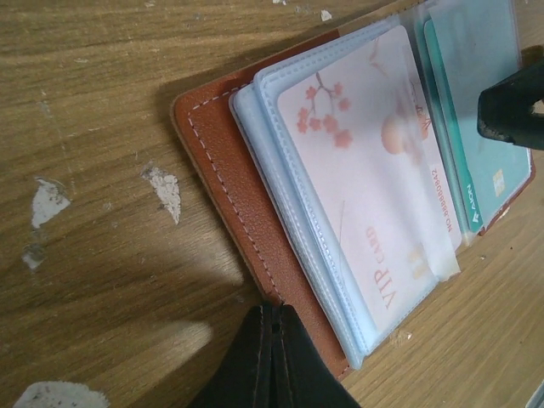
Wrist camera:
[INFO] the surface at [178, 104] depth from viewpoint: 3 inches
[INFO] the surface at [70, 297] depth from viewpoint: 3 inches
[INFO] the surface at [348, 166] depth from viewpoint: 4 inches
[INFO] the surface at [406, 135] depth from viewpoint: 4 inches
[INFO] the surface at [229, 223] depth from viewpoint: 3 inches
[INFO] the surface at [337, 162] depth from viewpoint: 4 inches
